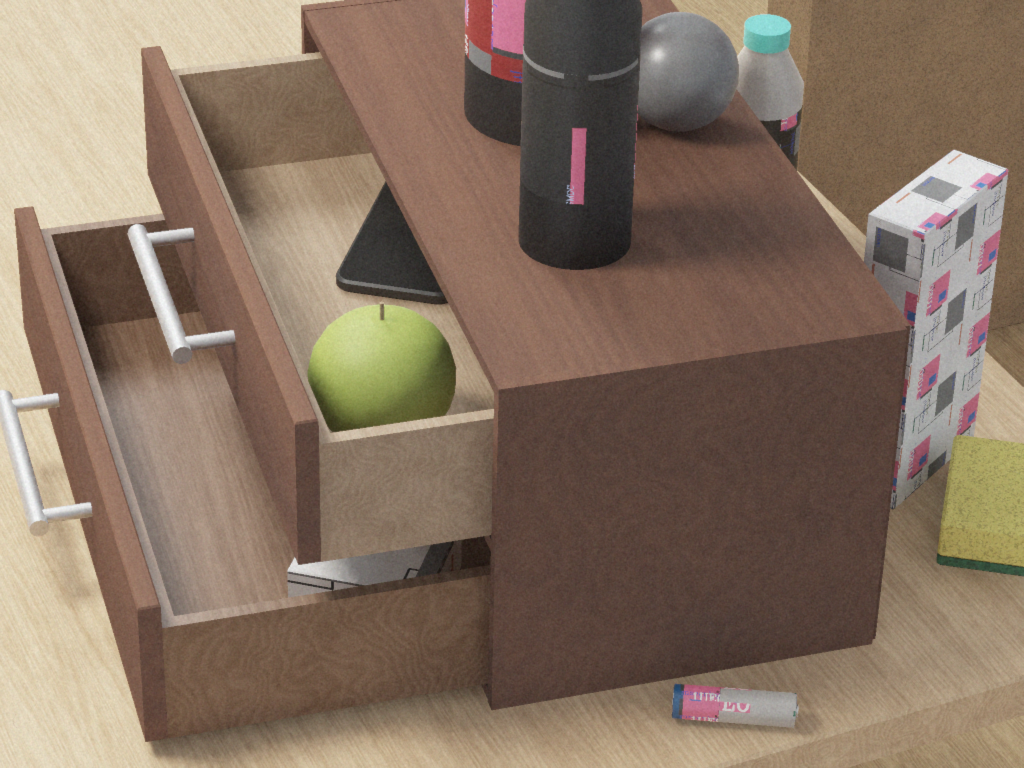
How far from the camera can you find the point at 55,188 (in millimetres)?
2047

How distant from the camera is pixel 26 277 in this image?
182.1 centimetres

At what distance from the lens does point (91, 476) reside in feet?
5.347

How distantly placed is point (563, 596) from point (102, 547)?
25.4 cm

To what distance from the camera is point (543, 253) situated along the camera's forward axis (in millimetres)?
1585

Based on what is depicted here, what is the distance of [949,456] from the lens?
1.800 metres

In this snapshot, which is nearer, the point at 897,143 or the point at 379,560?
the point at 379,560

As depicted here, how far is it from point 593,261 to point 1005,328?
1681mm

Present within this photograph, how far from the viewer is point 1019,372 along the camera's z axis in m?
3.125

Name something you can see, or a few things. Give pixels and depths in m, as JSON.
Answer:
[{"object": "battery", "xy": [734, 705], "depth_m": 1.588}]

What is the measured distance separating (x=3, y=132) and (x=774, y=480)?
29.98 inches

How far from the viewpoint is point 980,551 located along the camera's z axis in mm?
1706

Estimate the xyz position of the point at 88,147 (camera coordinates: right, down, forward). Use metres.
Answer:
(-0.293, -0.164, 2.094)

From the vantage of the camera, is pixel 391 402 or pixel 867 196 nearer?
pixel 391 402

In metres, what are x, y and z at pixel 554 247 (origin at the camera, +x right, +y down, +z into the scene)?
(0.022, -0.071, 1.579)

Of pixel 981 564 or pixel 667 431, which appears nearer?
pixel 667 431

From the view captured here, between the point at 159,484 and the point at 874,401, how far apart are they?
17.17 inches

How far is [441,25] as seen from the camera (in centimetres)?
181.2
